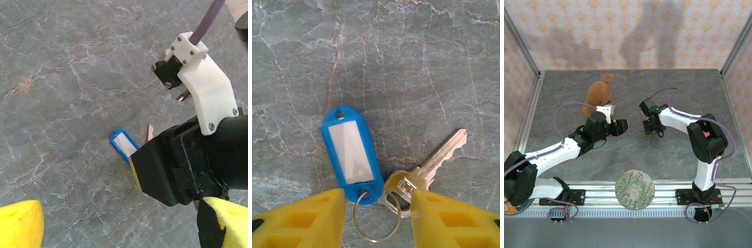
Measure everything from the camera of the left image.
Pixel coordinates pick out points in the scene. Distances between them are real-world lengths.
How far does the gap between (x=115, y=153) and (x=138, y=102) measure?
0.081 m

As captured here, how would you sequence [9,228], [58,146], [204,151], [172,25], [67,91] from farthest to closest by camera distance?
[172,25] > [67,91] > [58,146] > [204,151] > [9,228]

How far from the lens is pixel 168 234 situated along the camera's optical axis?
288 millimetres

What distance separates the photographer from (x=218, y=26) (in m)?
0.580

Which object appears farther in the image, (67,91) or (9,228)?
(67,91)

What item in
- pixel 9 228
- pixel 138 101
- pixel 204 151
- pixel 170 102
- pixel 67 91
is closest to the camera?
pixel 9 228

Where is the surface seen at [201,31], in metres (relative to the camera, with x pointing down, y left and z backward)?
(-0.069, -0.058, -0.198)

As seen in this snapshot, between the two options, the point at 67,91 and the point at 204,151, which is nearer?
the point at 204,151

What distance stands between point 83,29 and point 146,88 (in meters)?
0.112

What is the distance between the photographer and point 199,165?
0.647 feet

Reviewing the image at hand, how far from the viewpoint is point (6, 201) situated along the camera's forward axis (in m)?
0.208

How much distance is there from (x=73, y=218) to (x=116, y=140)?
93 millimetres

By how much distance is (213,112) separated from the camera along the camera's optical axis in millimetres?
198

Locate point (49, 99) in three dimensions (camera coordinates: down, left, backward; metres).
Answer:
(-0.025, 0.074, -0.265)

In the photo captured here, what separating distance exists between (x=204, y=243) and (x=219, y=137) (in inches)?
4.63

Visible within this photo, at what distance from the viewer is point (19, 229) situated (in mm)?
76

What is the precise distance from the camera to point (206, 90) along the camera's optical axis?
197 mm

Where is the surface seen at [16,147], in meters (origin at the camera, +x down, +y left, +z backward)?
(0.020, 0.093, -0.227)

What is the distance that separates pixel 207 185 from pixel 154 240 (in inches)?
4.24

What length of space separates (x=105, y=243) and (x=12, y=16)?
0.245 meters

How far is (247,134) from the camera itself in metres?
0.178

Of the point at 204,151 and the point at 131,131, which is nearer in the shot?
the point at 204,151

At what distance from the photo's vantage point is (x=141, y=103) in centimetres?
34.1
